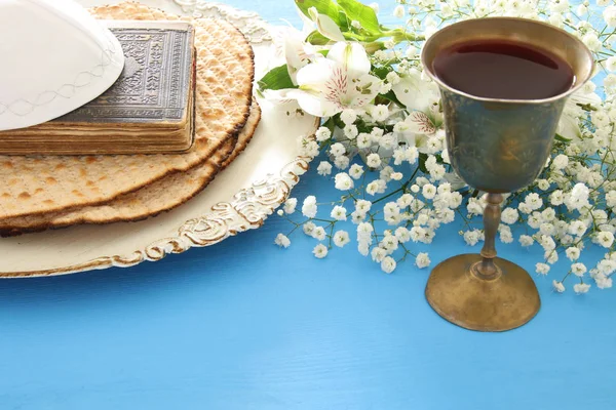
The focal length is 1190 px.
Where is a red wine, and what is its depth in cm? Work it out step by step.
Position in the image: (503, 70)
Opposite edges: (432, 63), (573, 77)
Size in the image = √((573 − 432)² + (77 − 63)²) = 142 px
Real size ≈ 6.7 cm
Distance = focal length × real size ÷ size in the image = 1190 × 6.7 ÷ 142 = 56.1 cm
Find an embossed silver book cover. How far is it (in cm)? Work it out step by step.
Position in the image: (146, 76)
Opposite edges: (104, 122), (189, 25)
Size in the image = √((189 − 104)² + (122 − 25)²) = 129 px
Real size ≈ 7.4 cm
Distance = focal length × real size ÷ size in the image = 1190 × 7.4 ÷ 129 = 68.3 cm
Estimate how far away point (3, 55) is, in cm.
63.7
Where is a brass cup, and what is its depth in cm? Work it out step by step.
Position in the image: (495, 171)
Opposite edges: (476, 328), (516, 21)
Size in the image = √((516 − 476)² + (328 − 21)²) = 310 px
Real size ≈ 14.9 cm
Distance = focal length × real size ÷ size in the image = 1190 × 14.9 ÷ 310 = 57.2 cm
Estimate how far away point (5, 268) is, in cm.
62.3
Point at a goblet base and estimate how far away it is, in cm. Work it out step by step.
Position in the image: (483, 294)
Opposite edges: (426, 285), (540, 304)
Size in the image = √((540 − 426)² + (304 − 285)²) = 116 px
Real size ≈ 6.1 cm
Distance = focal length × real size ÷ size in the image = 1190 × 6.1 ÷ 116 = 62.6 cm
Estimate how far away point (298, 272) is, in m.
0.651
